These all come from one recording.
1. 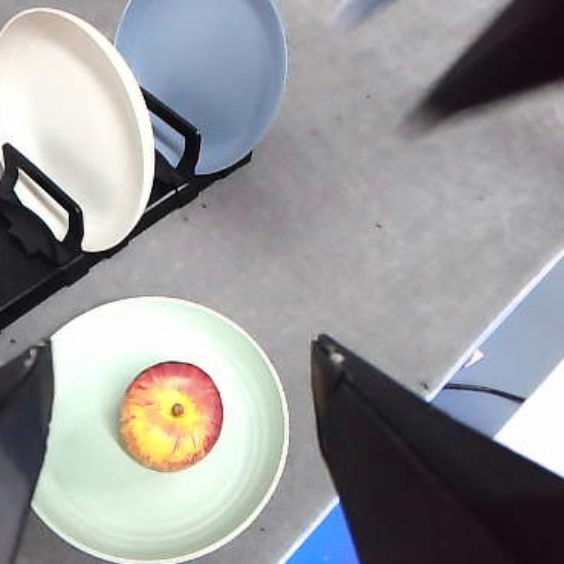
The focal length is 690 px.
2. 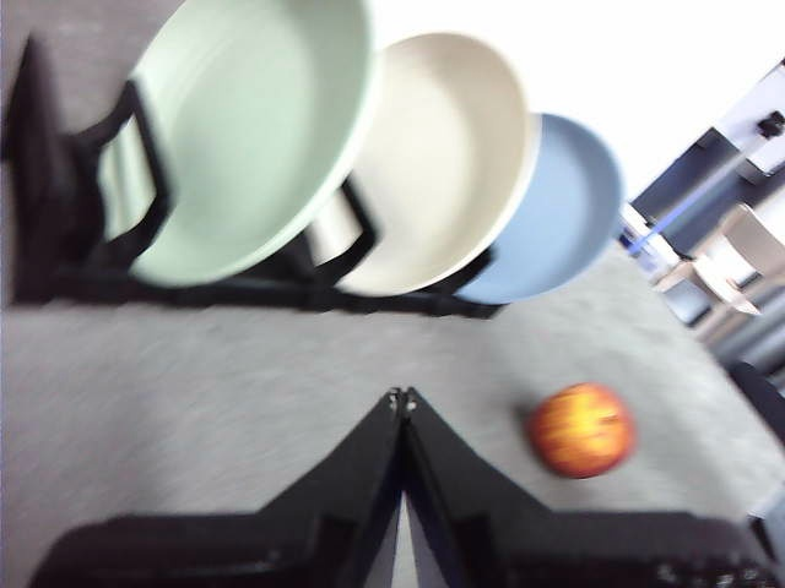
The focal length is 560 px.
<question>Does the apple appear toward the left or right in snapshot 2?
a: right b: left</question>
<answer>a</answer>
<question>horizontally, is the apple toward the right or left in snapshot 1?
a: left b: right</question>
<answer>a</answer>
